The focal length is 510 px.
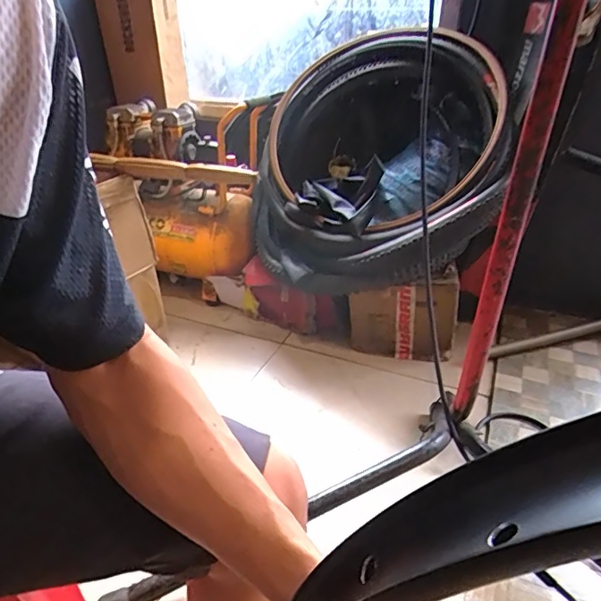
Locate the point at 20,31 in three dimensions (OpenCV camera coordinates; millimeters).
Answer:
(-133, -128, 241)

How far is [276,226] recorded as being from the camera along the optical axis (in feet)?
4.890

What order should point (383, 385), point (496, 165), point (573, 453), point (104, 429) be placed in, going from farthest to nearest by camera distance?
point (383, 385) > point (496, 165) > point (104, 429) > point (573, 453)

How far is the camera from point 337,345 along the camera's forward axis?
58.45 inches

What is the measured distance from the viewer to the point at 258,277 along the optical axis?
154.8 centimetres

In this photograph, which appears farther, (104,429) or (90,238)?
(104,429)

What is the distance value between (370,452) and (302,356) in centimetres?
39.8

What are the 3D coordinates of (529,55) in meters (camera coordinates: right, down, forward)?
(0.567, -0.609, 1.258)

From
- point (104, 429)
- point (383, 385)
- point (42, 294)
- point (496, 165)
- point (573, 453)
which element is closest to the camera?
point (573, 453)

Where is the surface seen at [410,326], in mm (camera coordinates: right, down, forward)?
(302, 73, 1395)

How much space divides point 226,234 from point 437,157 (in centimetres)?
63.9

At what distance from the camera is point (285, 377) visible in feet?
4.570

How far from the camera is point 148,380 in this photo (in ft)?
1.199

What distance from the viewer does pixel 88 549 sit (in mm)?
409

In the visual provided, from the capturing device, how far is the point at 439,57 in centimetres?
134.7

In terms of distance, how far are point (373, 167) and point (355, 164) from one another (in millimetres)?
110

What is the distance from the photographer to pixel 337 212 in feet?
4.371

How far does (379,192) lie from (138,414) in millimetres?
1141

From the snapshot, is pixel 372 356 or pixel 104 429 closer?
pixel 104 429

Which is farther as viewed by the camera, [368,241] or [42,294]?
[368,241]

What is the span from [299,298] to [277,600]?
1.174 meters

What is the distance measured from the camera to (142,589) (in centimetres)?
79.8

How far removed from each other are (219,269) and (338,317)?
39.6cm
